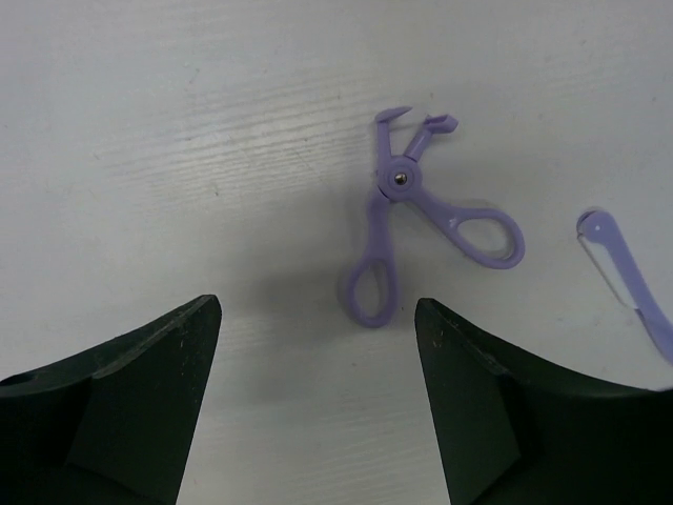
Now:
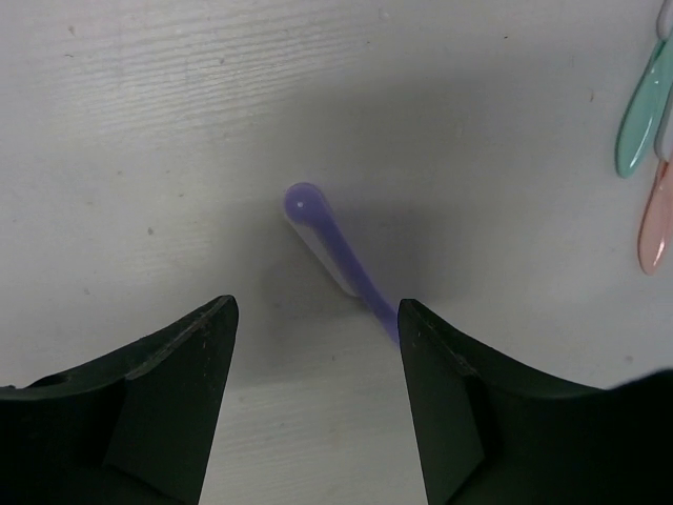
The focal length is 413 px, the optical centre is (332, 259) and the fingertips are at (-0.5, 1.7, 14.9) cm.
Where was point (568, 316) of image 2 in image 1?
out of view
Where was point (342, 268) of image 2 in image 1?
[626, 283]
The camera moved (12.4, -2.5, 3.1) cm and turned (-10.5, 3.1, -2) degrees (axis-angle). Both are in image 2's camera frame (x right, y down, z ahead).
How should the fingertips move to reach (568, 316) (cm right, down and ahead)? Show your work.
Match in image 1: out of view, so can't triangulate
Depth by eye: about 19.2 cm
Right of the camera = (x - centre x) * depth / focal length = (568 - 332) * 19.2 / 413 = 11.0 cm
Down from the camera = (y - centre y) * depth / focal length = (316 - 259) * 19.2 / 413 = 2.6 cm
From the fingertips = (right, down, depth) - fingertips = (11.0, 2.6, 19.2) - (-0.5, 1.7, 14.9) = (11.5, 0.9, 4.3) cm
Between the fingers? no
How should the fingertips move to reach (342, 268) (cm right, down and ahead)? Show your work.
Match in image 1: (626, 283)
Lens distortion: small
Corrected for the turn = (626, 283) rotated by (10.5, -3.1, 2) degrees = (595, 217)
Parallax in x = 595 - 342 = 253 px
Pixels from centre = 595 - 332 = 263 px
Depth = (focal length * move right - pixels from centre * move ahead) / parallax = (413 * 12.4 - 263 * 3.1) / 253 = (5121.2 - 815.3) / 253 = 4305.9 / 253 = 17.0 cm
Right of the camera = (x - centre x) * depth / focal length = (342 - 332) * 17.0 / 413 = 0.4 cm
Down from the camera = (y - centre y) * depth / focal length = (268 - 259) * 17.0 / 413 = 0.4 cm
From the fingertips = (right, down, depth) - fingertips = (0.4, 0.4, 17.0) - (-0.5, 1.7, 14.9) = (0.9, -1.3, 2.1) cm
Between the fingers? no
